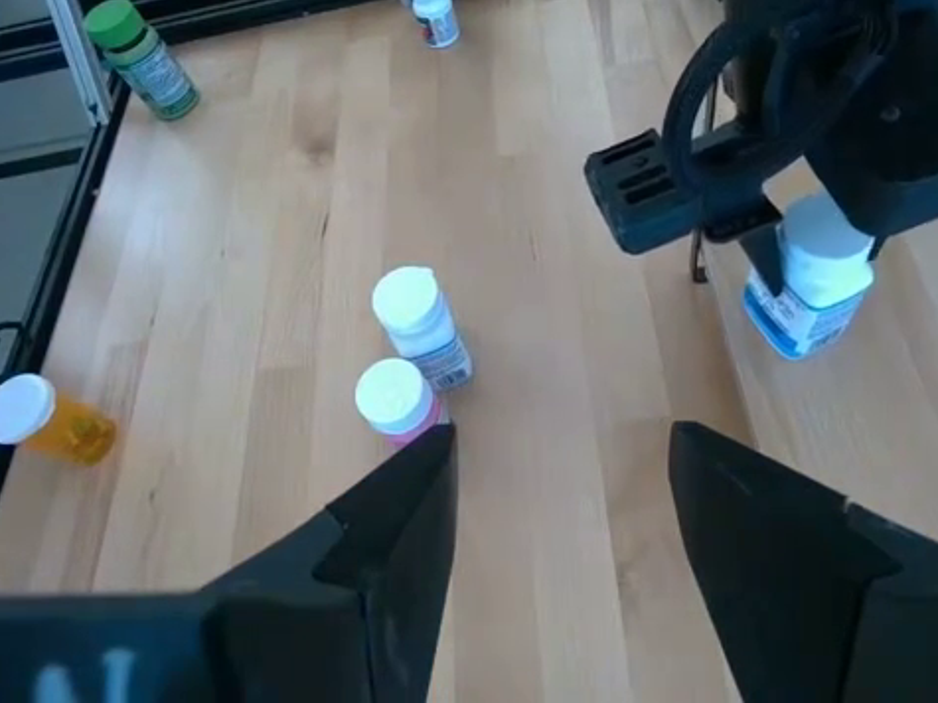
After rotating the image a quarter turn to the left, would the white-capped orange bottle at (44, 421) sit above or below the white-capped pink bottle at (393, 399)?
below
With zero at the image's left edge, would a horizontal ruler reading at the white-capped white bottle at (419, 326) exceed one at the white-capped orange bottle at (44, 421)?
yes
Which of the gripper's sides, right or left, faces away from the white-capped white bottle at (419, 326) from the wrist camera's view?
right
